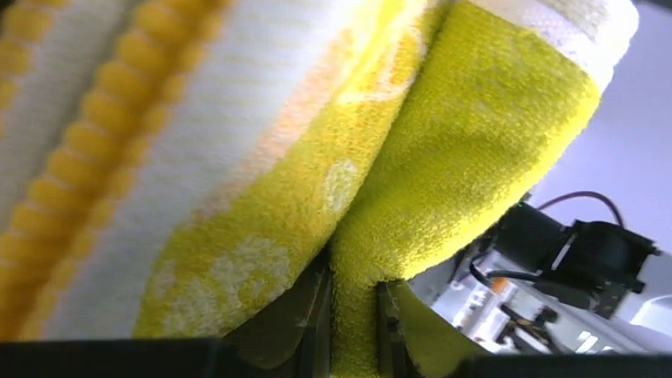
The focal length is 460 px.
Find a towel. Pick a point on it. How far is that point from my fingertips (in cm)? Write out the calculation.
Where the fingertips would meet: pixel (355, 264), depth ≈ 14.9 cm
Towel: pixel (515, 76), depth ≈ 10.9 cm
Forward = object depth - fingertip depth = 10.9 - 14.9 = -4.0 cm
Right of the fingertips ≈ 3.9 cm
Down from the fingertips ≈ -5.0 cm
Distance = √(forward² + right² + down²) = √((-4.0)² + 3.9² + (-5.0)²) = 7.5 cm
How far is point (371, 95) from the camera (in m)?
0.106
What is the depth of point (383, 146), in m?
0.124
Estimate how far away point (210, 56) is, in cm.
7.0
